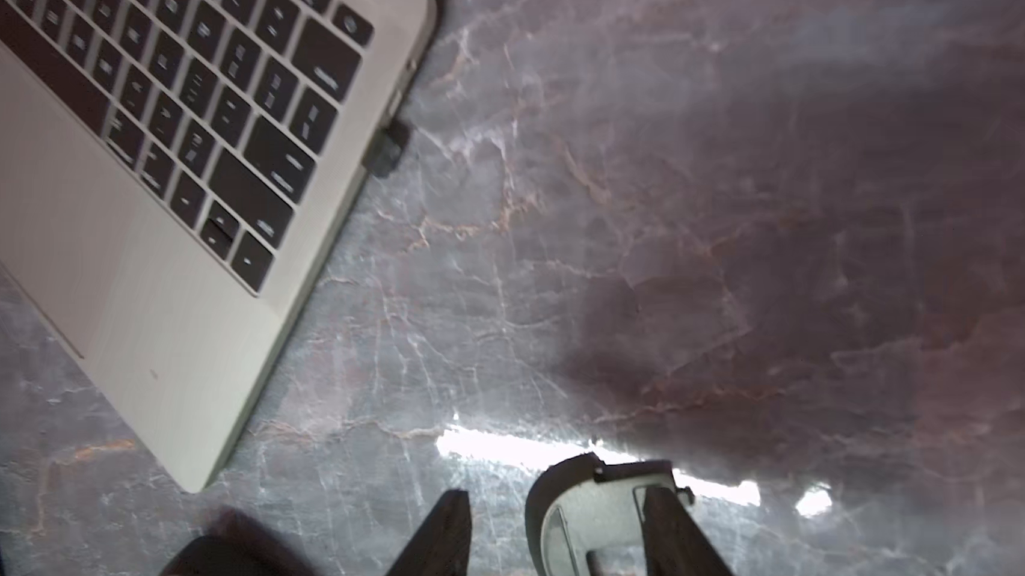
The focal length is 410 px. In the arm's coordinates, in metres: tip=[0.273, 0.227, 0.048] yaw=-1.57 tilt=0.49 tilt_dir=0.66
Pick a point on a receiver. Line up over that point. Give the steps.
Receiver: pixel (388, 147)
Spot straight below the gripper: (589, 440)
Gap right in the picture ≈ -0.065 m
Gap up in the picture ≈ 0.087 m
Picture right, in the arm's axes = (cos(yaw), sin(yaw)) = (cos(-1.57), sin(-1.57)) = (0.001, -1.000)
Picture up, in the arm's axes = (-sin(yaw), cos(yaw)) = (1.000, 0.001)
Move = gap right * picture right + gap up * picture up = -0.065 * (0.001, -1.000) + 0.087 * (1.000, 0.001) = (0.087, 0.065) m
New position = tip + move = (0.273, 0.227) + (0.087, 0.065) = (0.360, 0.292) m
Distance to move = sqrt(0.087^2 + 0.065^2) = 0.109 m
Lined up already (within 0.02 m)? 0.109 >= 0.02, so no
